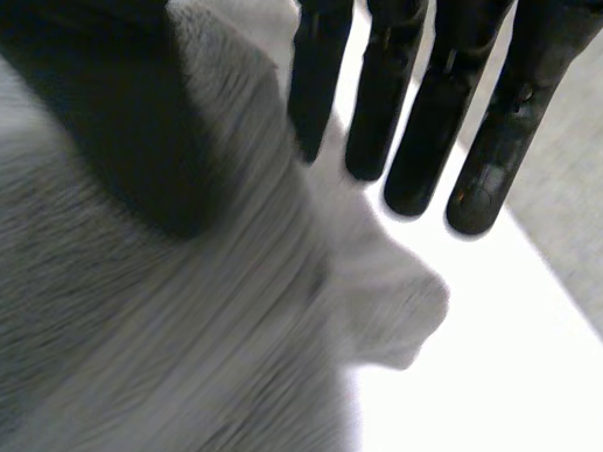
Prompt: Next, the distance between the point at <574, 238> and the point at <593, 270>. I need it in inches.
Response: 1.7

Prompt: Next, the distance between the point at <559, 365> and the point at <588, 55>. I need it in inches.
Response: 12.6

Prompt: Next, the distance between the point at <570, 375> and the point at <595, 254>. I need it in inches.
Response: 5.7

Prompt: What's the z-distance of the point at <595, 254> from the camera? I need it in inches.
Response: 19.8

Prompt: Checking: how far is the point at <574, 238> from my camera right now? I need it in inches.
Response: 20.1

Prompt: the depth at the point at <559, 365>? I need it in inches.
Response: 17.5

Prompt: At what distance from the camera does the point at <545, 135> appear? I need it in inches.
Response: 19.9

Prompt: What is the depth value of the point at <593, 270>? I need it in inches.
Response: 20.0

